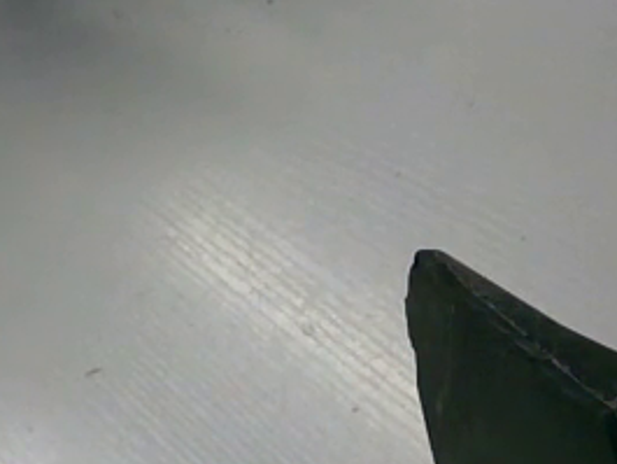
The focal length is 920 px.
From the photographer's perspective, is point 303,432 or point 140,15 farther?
point 140,15

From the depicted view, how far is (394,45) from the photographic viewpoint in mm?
380

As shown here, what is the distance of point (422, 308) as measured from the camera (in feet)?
0.46

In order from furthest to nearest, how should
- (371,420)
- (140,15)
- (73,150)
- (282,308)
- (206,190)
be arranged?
(140,15)
(73,150)
(206,190)
(282,308)
(371,420)

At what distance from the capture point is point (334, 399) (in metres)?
0.32

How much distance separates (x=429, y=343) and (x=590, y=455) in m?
0.05

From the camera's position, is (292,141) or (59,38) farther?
(59,38)

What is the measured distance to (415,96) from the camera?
36.7 centimetres

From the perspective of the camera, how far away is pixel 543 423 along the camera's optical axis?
0.10m

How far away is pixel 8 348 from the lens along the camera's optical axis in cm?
35.8

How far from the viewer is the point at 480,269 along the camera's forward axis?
32.8 centimetres

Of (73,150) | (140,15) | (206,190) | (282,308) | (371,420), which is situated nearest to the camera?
(371,420)

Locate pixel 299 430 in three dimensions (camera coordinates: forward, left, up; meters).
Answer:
(0.317, 0.004, -0.066)

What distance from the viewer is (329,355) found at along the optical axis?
1.070 feet

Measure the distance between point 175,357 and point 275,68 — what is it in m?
0.13

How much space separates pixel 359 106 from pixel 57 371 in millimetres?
158

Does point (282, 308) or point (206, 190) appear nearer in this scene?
point (282, 308)

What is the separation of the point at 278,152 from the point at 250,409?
0.10 m

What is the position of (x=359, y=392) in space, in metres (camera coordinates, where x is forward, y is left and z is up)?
(0.318, -0.016, -0.054)

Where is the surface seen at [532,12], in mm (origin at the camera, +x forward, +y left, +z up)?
(371, -88, 87)

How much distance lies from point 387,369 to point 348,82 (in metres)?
0.12

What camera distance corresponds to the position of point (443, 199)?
34.4 centimetres

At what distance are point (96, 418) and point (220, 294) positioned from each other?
0.06 metres
